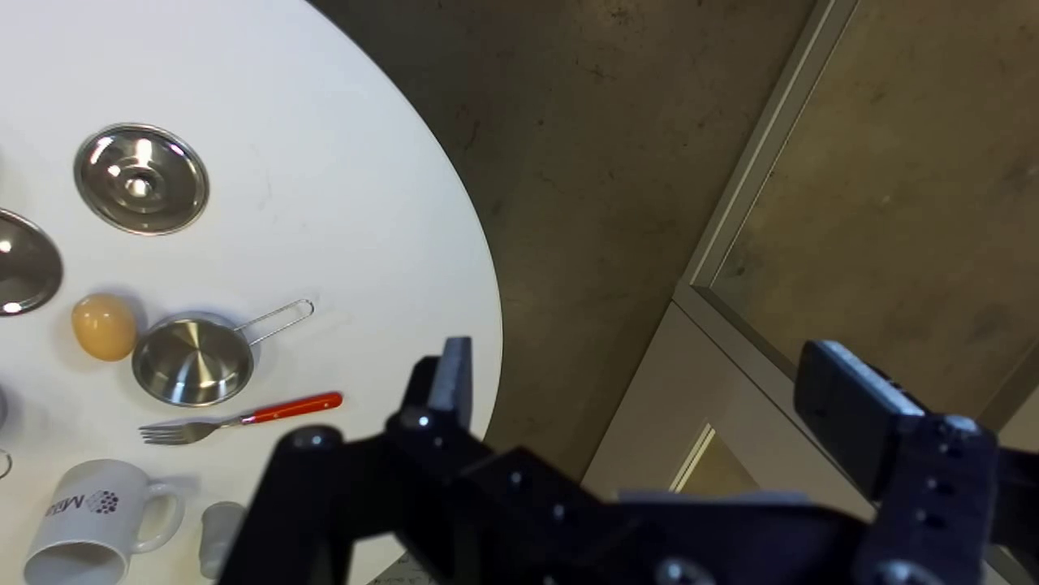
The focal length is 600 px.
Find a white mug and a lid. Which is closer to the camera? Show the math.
White mug: pixel (84, 543), depth ≈ 54.5 cm
Lid: pixel (142, 184), depth ≈ 46.6 cm
Comparison: 46.6 < 54.5
Closer: lid
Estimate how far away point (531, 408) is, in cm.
153.8
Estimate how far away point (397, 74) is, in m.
1.093
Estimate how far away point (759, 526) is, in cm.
9.2
